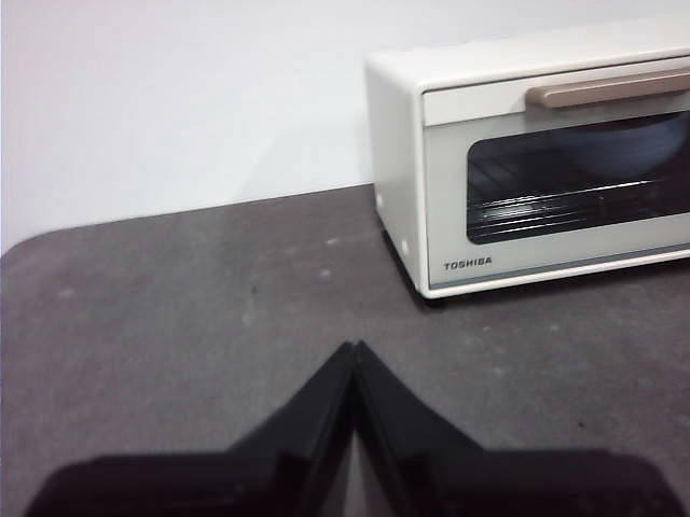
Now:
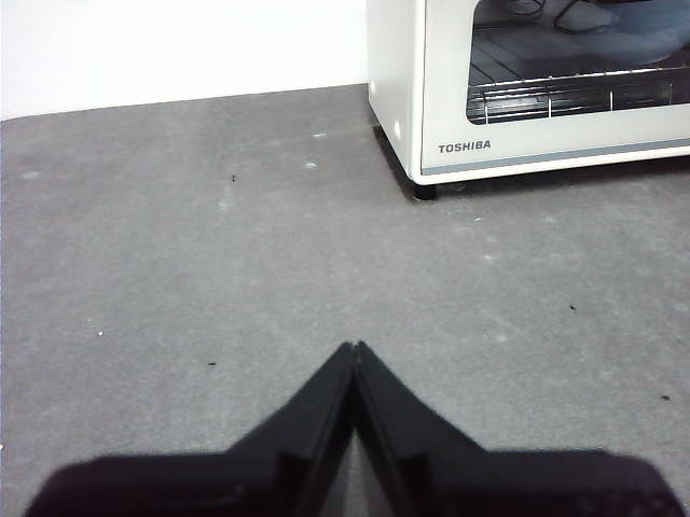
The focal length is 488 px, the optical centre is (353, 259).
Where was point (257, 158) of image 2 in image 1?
[275, 268]
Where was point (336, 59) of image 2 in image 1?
[345, 165]
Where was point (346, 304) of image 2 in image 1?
hidden
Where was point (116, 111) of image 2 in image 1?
[143, 221]
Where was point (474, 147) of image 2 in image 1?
[477, 263]
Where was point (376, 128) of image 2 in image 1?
[384, 232]
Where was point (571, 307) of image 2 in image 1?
[580, 425]
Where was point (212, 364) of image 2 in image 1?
hidden
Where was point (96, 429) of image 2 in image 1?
out of view
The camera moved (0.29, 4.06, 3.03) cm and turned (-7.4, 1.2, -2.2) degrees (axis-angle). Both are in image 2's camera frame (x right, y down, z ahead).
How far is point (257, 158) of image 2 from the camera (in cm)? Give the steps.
Same point in image 1: (275, 268)
Lens distortion: small
With the camera's turn undone = (275, 268) rotated by (7.4, -1.2, 2.2) degrees = (265, 201)
Shift in y = 201 - 158 = 43 px
Pixels from centre = 201 - 259 = -58 px
Depth = (focal length * move down - pixels from centre * move ahead) / shift = (488 * 4.06 - (-58) * 3.03) / 43 = (1981.28 - (-175.74)) / 43 = 2157.02 / 43 = 50.2 cm
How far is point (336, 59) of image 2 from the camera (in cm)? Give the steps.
Same point in image 1: (345, 165)
Lens distortion: small
With the camera's turn undone = (345, 165) rotated by (7.4, -1.2, 2.2) degrees = (339, 97)
Shift in y = 97 - 59 = 38 px
Pixels from centre = 97 - 259 = -162 px
Depth = (focal length * move down - pixels from centre * move ahead) / shift = (488 * 4.06 - (-162) * 3.03) / 38 = (1981.28 - (-490.86)) / 38 = 2472.14 / 38 = 65.1 cm
